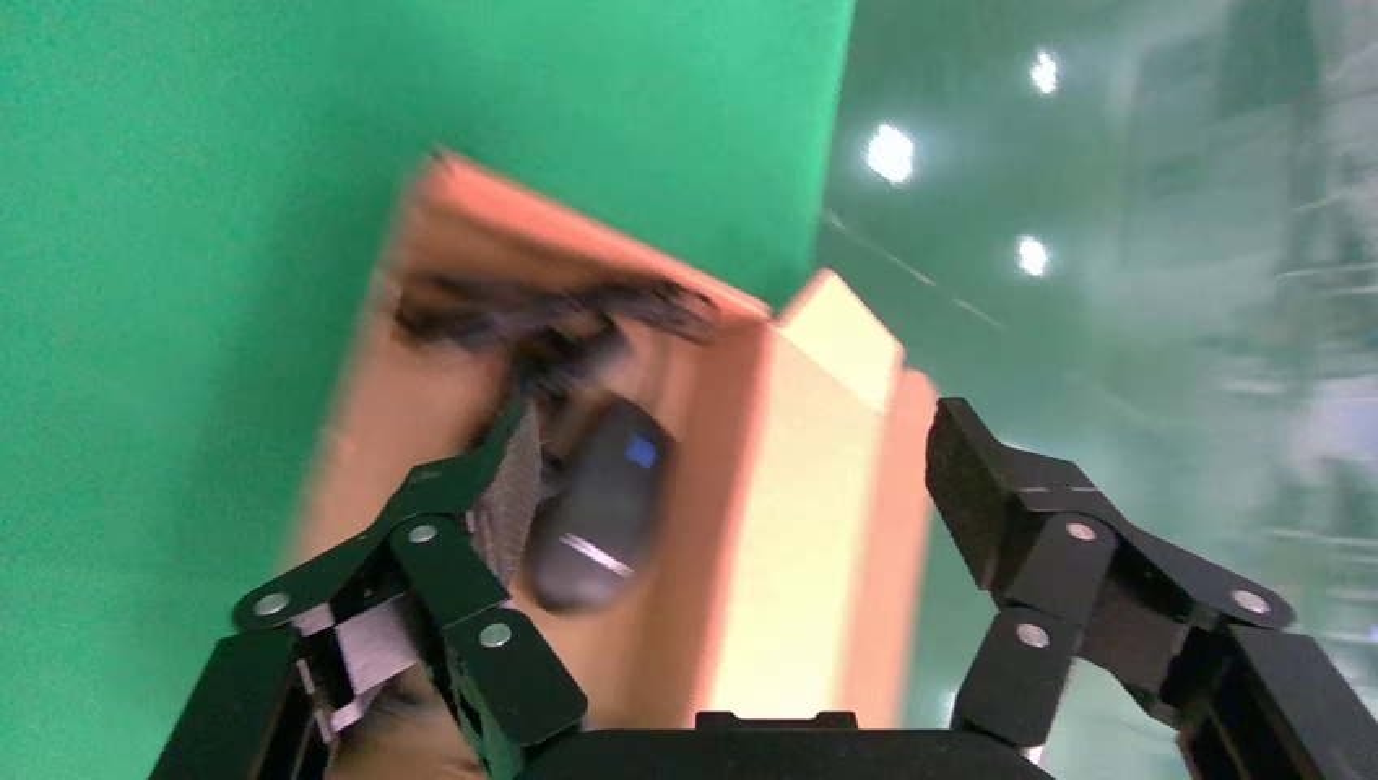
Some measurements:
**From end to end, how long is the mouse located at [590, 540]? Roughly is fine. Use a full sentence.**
From one end to the other, the mouse located at [590, 540] is roughly 11 cm.

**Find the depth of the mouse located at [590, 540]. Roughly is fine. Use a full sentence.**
The mouse located at [590, 540] sits 35 cm from the camera.

